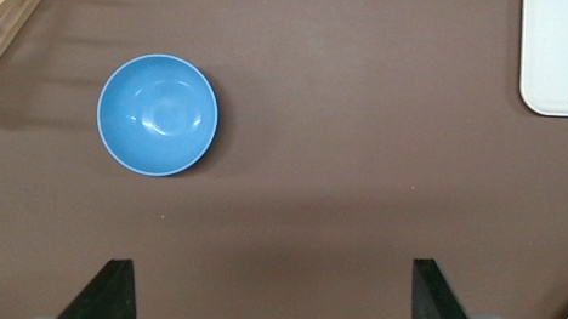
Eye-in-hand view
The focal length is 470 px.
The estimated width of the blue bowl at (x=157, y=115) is 13.3 cm.
